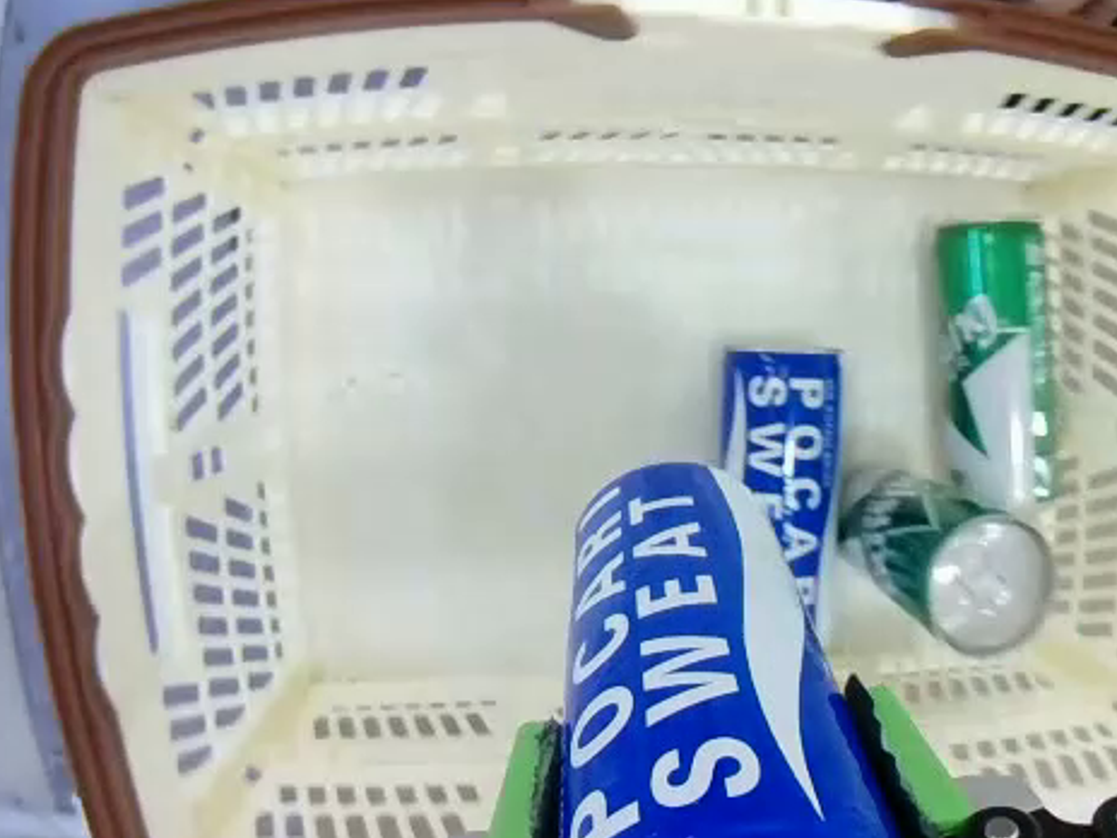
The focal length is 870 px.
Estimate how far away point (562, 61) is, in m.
0.219
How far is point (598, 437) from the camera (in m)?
0.393
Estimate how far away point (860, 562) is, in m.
0.359
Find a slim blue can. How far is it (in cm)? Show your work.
Pixel: (694, 718)
Opposite edges: (562, 776), (858, 741)
Size in the image = √((858 - 562)² + (776 - 741)²) = 298 px
Actual size ≈ 4.3 cm
Depth = focal length × actual size / size in the image = 870 × 4.3 / 298 = 12.6 cm
